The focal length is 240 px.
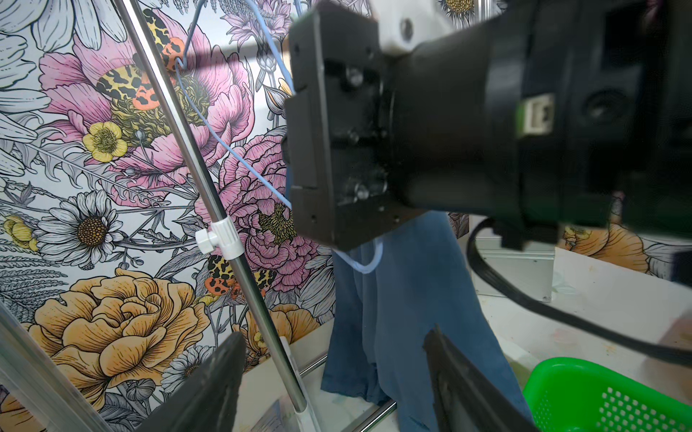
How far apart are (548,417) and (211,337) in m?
0.630

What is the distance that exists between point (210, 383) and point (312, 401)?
0.531 meters

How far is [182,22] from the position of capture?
16.95 inches

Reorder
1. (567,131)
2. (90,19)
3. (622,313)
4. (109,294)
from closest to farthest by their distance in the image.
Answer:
(567,131), (90,19), (109,294), (622,313)

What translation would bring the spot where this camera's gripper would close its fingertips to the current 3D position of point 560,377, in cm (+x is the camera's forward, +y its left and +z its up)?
(25.5, -32.1, -17.7)

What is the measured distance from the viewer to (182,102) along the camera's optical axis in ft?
1.485

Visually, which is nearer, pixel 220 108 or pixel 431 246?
pixel 431 246

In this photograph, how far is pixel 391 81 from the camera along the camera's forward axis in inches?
3.10

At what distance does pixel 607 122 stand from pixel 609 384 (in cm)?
48.2

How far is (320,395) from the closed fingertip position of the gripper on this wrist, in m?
0.510

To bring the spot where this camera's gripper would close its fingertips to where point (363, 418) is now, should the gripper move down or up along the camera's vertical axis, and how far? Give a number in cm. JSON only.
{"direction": "down", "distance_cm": 30.9}

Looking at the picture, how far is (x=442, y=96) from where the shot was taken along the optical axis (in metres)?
0.065

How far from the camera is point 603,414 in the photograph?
0.335 metres

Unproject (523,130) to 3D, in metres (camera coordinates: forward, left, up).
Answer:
(0.053, -0.040, 0.016)

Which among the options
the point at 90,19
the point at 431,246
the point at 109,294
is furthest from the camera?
the point at 109,294

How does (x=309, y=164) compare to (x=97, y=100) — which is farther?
(x=97, y=100)

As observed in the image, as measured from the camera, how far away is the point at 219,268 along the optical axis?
0.538 meters

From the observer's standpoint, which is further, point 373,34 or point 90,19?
point 90,19

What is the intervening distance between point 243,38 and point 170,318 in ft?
1.831

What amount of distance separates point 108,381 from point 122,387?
0.097 ft

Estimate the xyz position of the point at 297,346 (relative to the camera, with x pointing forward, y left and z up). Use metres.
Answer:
(0.629, 0.106, -0.333)

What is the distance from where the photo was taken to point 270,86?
51.2 centimetres

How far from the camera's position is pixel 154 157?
449mm

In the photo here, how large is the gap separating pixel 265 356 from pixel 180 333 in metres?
0.212

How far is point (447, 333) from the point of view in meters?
0.185

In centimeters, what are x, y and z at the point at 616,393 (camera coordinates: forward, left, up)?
(32.1, -36.8, -22.8)

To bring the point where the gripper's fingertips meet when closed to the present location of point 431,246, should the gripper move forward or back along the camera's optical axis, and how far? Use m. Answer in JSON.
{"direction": "forward", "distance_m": 0.080}
